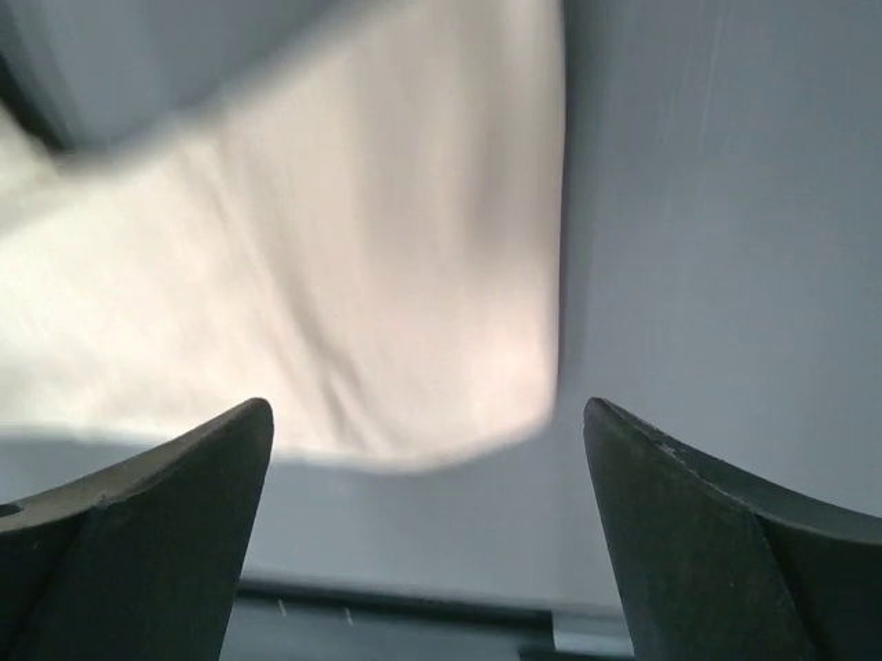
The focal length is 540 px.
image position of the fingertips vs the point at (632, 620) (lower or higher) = higher
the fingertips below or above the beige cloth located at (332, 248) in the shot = below
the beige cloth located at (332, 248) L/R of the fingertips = left
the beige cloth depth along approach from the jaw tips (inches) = 3.6
